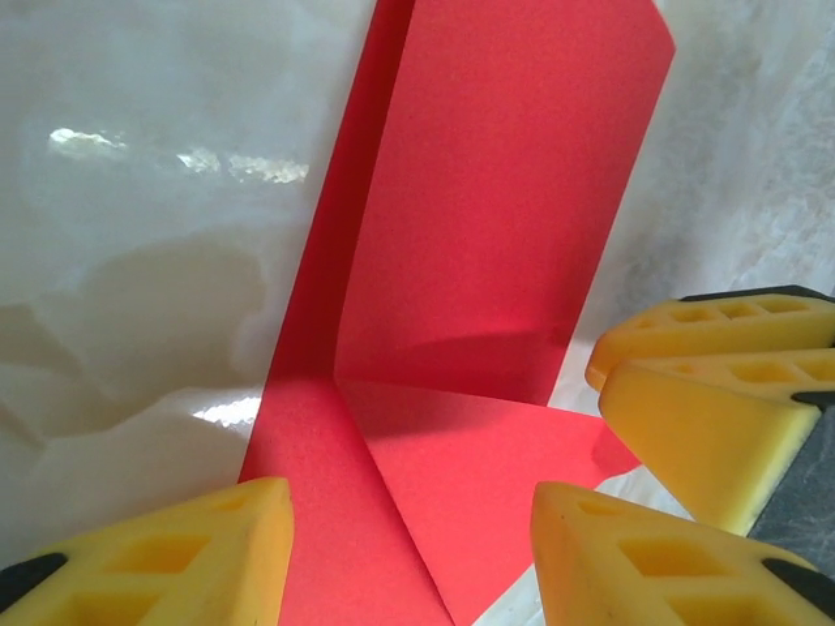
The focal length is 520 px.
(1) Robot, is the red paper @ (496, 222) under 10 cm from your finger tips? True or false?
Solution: True.
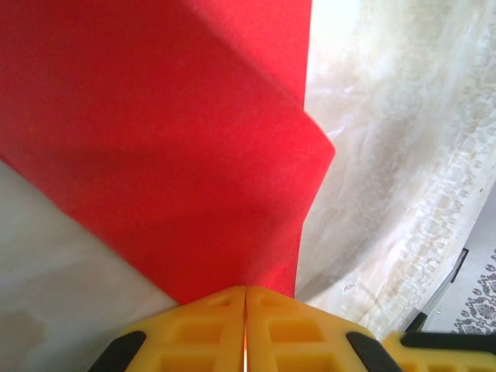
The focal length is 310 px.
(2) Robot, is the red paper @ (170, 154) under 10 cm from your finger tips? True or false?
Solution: True.
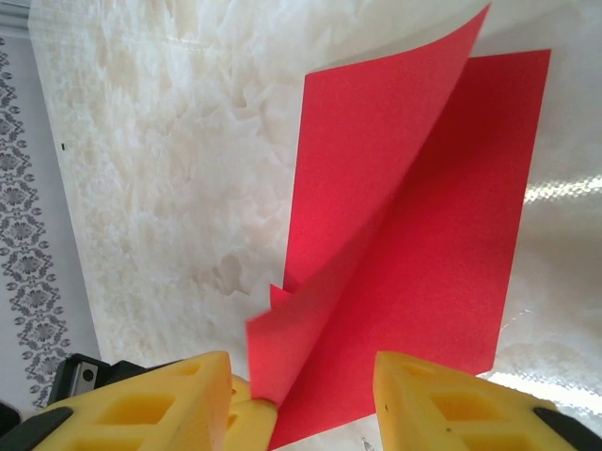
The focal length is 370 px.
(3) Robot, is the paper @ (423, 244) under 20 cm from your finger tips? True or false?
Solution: True.
